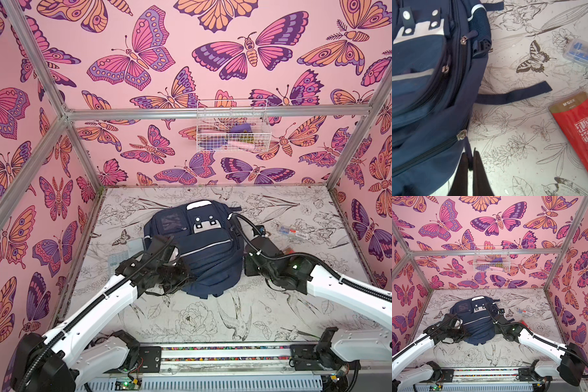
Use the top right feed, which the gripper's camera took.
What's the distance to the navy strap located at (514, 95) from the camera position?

About 10.1 inches from the camera.

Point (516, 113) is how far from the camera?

About 9.9 inches.

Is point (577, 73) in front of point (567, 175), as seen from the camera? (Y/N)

N

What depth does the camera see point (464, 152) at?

It's about 3.4 inches away.

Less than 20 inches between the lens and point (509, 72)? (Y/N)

Y

